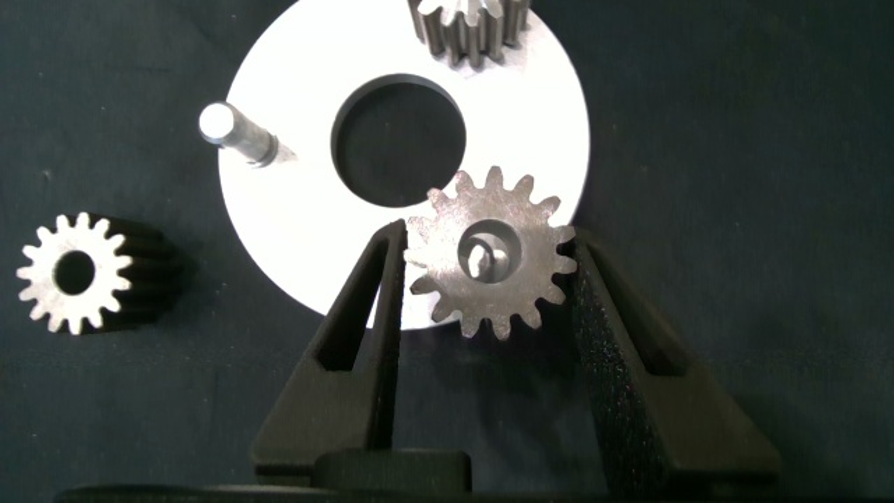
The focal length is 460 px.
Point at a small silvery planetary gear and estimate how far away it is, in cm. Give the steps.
Position in the image: (489, 257)
Endpoints: (484, 186), (497, 337)
Apparent size = √((497 - 484)² + (337 - 186)²) = 152 px
Physical size ≈ 3.6 cm
Depth = focal length × physical size / apparent size = 460 × 3.6 / 152 = 10.9 cm
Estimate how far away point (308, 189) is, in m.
0.167
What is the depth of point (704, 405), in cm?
7.1
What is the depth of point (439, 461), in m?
0.061
